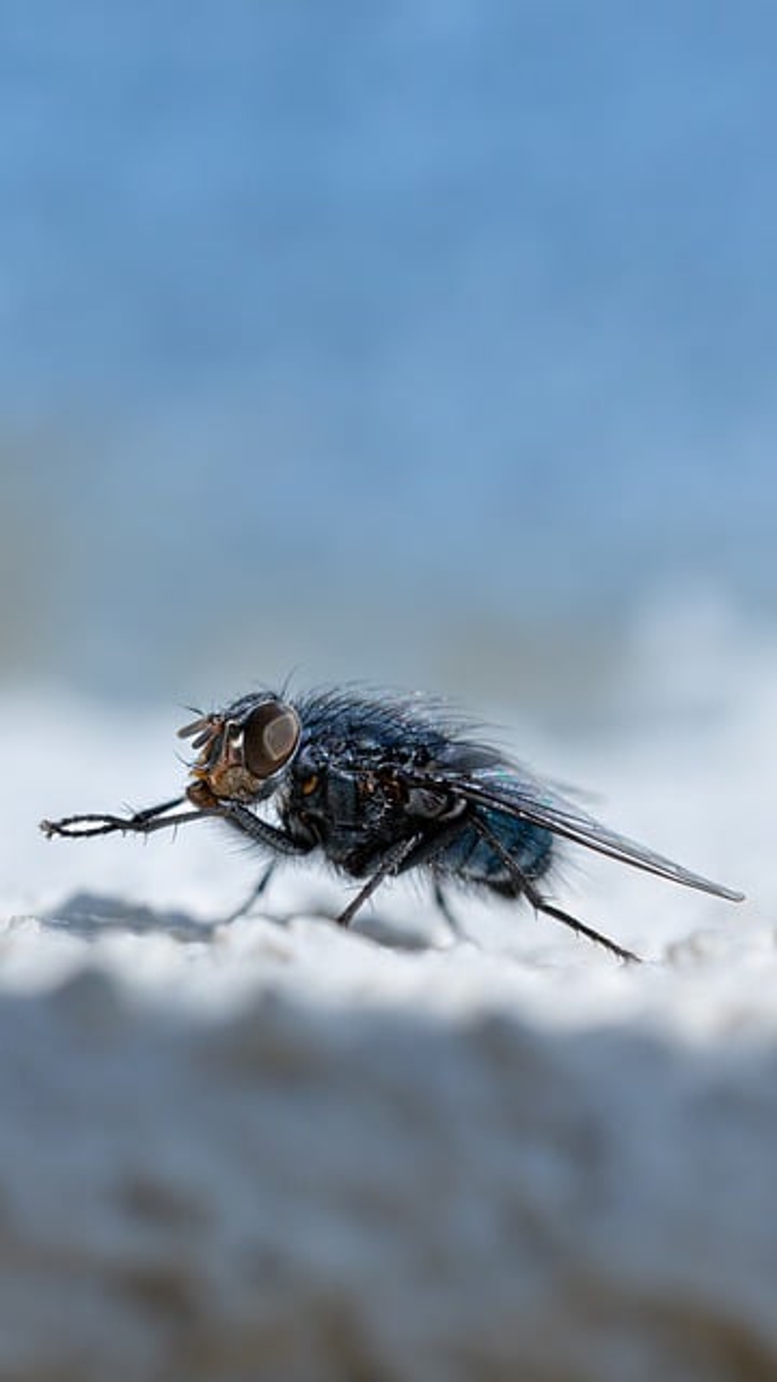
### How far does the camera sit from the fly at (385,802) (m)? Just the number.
0.08

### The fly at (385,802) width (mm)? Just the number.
6

